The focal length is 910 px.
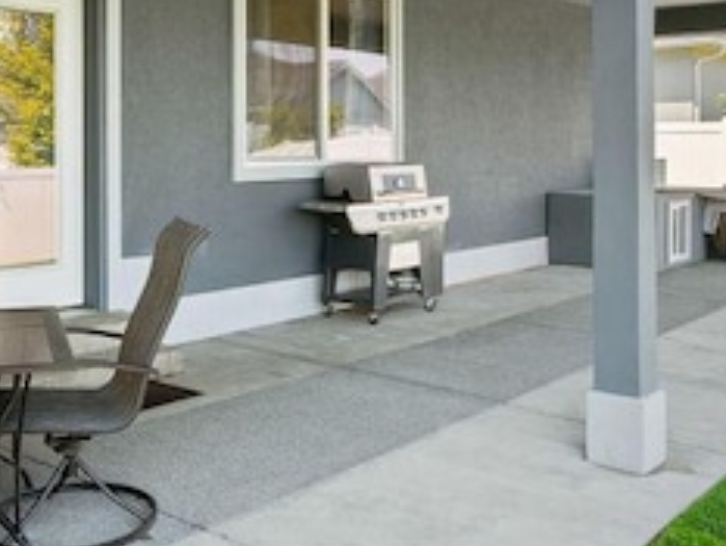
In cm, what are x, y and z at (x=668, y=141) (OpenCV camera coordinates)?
(481, -212, 1432)

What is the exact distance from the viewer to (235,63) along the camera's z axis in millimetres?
6457

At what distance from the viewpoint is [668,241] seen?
32.0 feet

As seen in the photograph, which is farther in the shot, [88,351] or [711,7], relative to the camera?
[711,7]

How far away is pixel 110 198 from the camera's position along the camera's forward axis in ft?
19.0

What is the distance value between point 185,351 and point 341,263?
1.59m

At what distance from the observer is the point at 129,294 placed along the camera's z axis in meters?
6.00

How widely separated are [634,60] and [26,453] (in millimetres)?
3183

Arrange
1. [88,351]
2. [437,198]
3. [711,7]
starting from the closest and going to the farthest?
[88,351]
[437,198]
[711,7]

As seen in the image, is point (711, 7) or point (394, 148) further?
point (711, 7)

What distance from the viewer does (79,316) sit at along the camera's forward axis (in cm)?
584

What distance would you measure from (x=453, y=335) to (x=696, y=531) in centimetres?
323

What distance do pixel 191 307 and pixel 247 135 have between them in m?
1.34

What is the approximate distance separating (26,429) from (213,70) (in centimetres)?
374

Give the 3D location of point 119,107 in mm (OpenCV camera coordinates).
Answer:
(-1565, -1076, 5746)

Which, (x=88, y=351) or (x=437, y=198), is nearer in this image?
(x=88, y=351)

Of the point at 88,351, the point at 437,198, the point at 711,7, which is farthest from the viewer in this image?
the point at 711,7

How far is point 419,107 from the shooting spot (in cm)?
830

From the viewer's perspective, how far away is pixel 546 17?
9.98 metres

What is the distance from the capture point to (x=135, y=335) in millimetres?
3300

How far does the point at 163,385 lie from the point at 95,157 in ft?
5.15

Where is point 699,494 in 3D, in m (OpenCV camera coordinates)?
(1.33, 0.84, 3.81)

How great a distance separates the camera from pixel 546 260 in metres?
10.2
